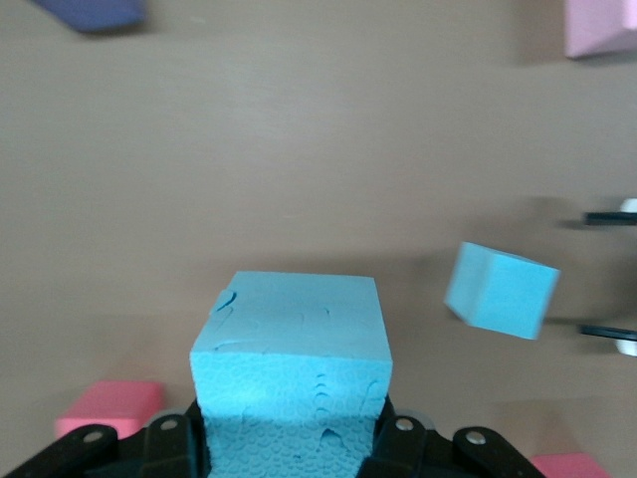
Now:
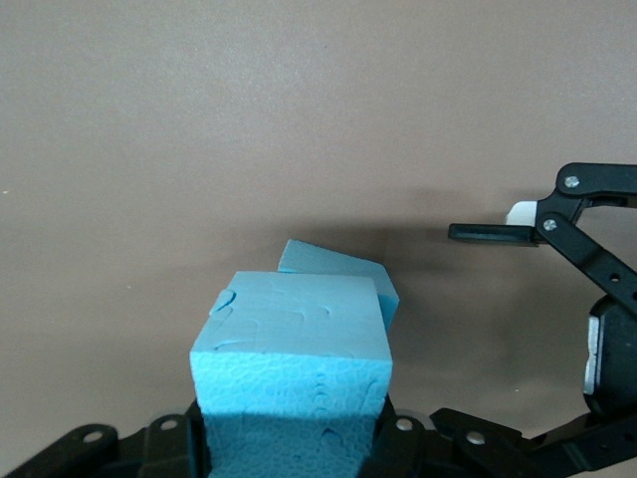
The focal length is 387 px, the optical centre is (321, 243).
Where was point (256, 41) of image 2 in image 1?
[455, 120]
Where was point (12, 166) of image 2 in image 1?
[295, 198]
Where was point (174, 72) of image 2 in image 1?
[404, 139]
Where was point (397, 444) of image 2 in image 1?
on the gripper
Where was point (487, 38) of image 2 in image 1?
[588, 117]
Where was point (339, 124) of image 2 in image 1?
[501, 169]
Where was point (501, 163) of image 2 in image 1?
[595, 190]
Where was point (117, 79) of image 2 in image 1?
[369, 143]
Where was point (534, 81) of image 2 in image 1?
[615, 141]
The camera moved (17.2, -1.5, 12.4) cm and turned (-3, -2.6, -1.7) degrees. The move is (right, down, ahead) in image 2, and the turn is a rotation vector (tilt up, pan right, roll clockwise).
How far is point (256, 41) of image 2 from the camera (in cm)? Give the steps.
Match in image 1: (455, 120)
Lens distortion: small
Without the rotation = (455, 120) rotated by (3, 2.6, 1.7) degrees = (482, 99)
Shift in x = 482 − 256 = 226 px
Pixels from centre = 482 − 321 = 161 px
Depth = (focal length × move right − pixels from centre × move ahead) ÷ shift = (387 × 17.2 − 161 × 12.4) ÷ 226 = (6656.4 − 1996.4) ÷ 226 = 4660 ÷ 226 = 20.6 cm
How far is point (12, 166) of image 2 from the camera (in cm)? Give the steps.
Match in image 1: (295, 198)
Lens distortion: small
Without the rotation = (295, 198) rotated by (3, 2.6, 1.7) degrees = (314, 177)
Shift in x = 314 − 12 = 302 px
Pixels from centre = 314 − 321 = -7 px
Depth = (focal length × move right − pixels from centre × move ahead) ÷ shift = (387 × 17.2 − (-7) × 12.4) ÷ 302 = (6656.4 − (-86.8)) ÷ 302 = 6743.2 ÷ 302 = 22.3 cm
